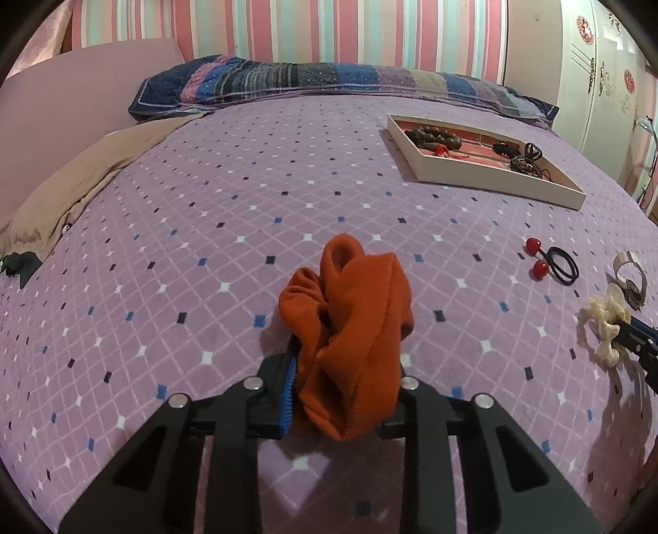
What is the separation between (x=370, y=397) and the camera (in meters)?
0.067

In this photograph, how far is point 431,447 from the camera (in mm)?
48

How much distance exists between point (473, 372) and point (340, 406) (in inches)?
3.48

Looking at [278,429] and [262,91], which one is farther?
[262,91]

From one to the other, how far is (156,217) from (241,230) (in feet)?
0.423

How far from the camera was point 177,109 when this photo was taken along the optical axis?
0.789 metres

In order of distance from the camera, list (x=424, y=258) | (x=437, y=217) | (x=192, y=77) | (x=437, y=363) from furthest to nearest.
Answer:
(x=192, y=77) → (x=437, y=217) → (x=424, y=258) → (x=437, y=363)

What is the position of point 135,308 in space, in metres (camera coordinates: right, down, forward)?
(-0.143, 0.029, 0.146)

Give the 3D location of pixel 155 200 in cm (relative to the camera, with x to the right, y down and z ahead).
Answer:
(-23.1, -9.2, 26.9)

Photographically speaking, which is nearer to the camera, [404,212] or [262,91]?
[404,212]

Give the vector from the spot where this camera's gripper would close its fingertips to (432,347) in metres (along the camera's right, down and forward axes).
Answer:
(0.059, 0.010, 0.001)

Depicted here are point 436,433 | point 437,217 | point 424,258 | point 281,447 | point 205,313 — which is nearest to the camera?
point 436,433

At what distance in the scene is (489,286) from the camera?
160 millimetres

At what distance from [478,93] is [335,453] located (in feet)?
4.564

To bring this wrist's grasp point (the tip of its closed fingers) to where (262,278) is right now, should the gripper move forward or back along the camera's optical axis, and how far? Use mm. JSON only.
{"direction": "forward", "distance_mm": 35}

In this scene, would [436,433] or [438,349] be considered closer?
[436,433]

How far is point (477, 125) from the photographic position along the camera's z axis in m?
0.577

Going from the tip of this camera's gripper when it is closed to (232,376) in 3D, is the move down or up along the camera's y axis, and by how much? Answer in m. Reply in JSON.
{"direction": "down", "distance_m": 0.021}

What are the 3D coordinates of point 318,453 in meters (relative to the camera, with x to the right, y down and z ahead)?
(-0.005, 0.084, 0.093)

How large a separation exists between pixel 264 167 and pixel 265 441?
30.8 cm

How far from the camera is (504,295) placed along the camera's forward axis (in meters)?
0.153

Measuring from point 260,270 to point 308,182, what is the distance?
0.470 feet

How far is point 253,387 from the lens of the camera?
7.5 cm

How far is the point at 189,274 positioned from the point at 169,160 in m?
0.362

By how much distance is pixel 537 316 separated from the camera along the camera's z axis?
13.8 centimetres

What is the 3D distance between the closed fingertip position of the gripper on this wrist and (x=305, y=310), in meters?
0.035

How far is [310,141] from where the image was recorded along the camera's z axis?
1.293 feet
